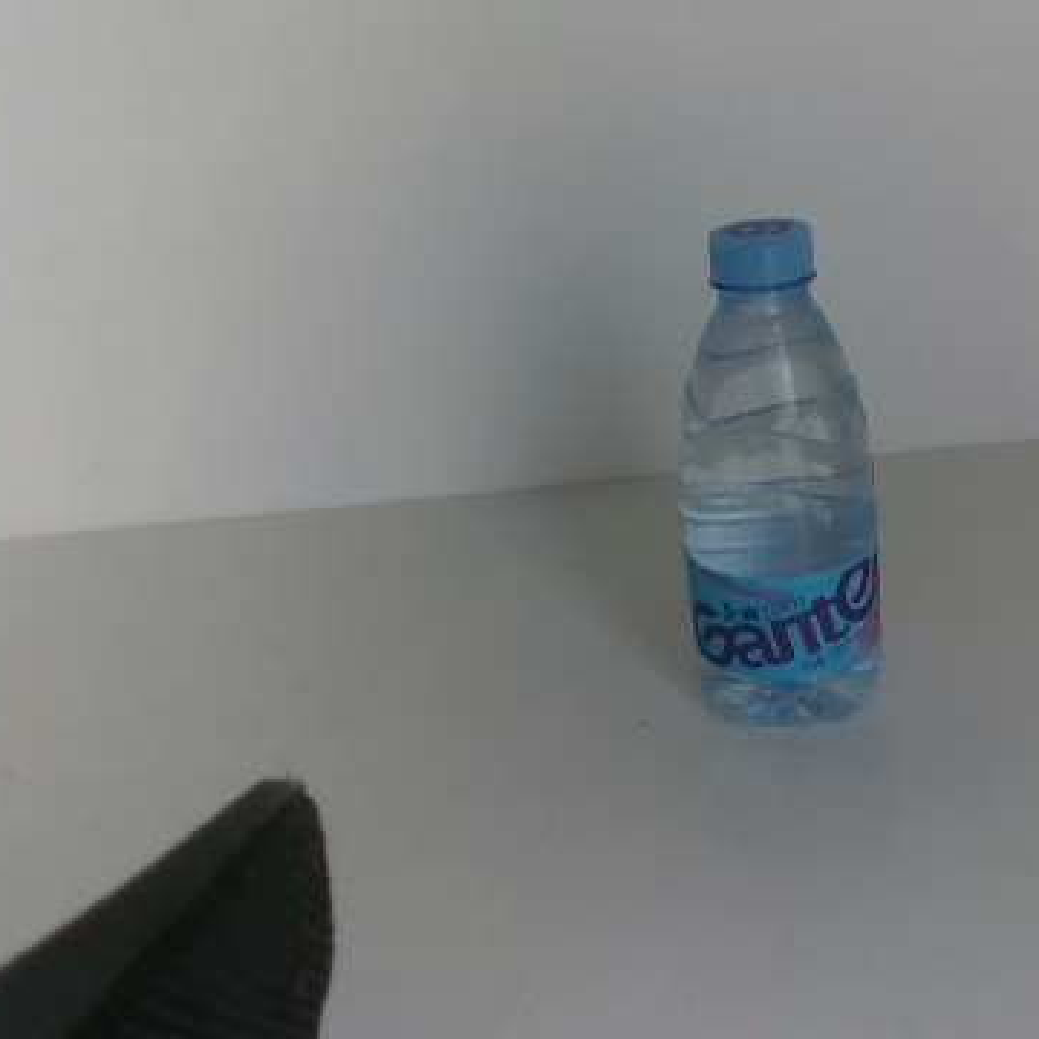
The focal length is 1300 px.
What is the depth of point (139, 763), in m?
0.455
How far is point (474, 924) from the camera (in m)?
0.367
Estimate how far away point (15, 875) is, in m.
0.404
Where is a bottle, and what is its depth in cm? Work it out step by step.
Pixel: (780, 509)
Endpoints: (765, 220), (788, 721)
Apparent size = √((788 − 765)² + (721 − 220)²) = 502 px
True size ≈ 16.2 cm
Depth = focal length × true size ÷ apparent size = 1300 × 16.2 ÷ 502 = 42.0 cm
